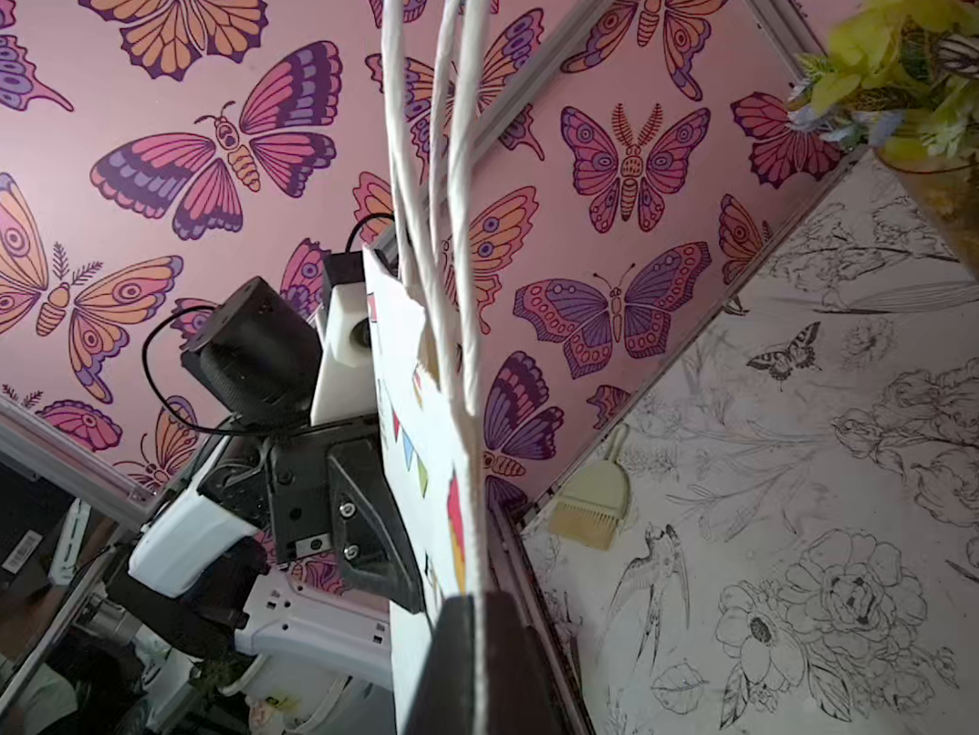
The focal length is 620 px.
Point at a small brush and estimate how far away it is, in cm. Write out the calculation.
Pixel: (591, 506)
Edge pixels: (579, 542), (617, 426)
Apparent span = sqrt((617 - 579)^2 + (542 - 426)^2) = 122 px
Actual span: about 15.0 cm
Depth = focal length * actual span / apparent span = 620 * 15.0 / 122 = 76.2 cm
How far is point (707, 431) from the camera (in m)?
0.723
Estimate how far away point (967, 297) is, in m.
0.586
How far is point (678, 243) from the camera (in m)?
0.882
